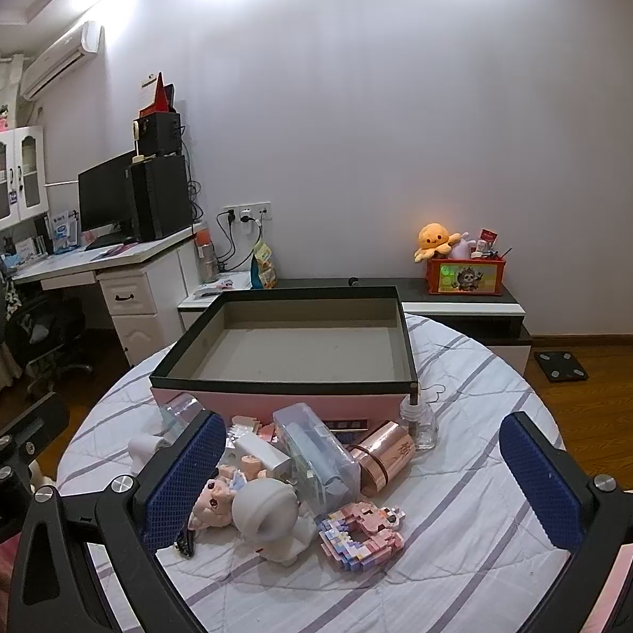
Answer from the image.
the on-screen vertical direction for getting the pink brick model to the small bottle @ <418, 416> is up
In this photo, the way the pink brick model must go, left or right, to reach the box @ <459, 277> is right.
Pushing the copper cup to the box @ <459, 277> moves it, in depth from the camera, farther
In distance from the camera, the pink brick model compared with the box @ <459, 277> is closer.
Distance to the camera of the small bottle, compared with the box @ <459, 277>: closer.
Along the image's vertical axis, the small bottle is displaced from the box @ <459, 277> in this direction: down.
